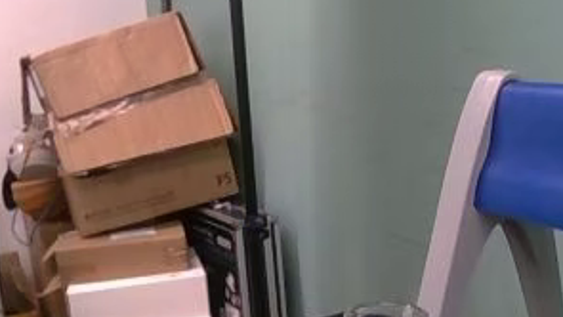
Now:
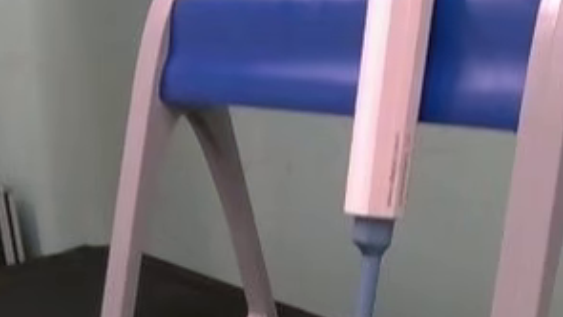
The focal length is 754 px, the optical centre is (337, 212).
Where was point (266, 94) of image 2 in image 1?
out of view
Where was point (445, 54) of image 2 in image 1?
out of view
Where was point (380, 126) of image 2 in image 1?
out of view
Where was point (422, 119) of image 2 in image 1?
out of view
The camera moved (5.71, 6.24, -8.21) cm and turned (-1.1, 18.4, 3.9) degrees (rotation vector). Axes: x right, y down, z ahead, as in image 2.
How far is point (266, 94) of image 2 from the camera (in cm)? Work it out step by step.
Same point in image 1: out of view, so can't triangulate
Depth by eye ≈ 42.6 cm
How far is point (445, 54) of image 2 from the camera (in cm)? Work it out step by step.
Same point in image 1: out of view, so can't triangulate
Depth by eye ≈ 35.0 cm
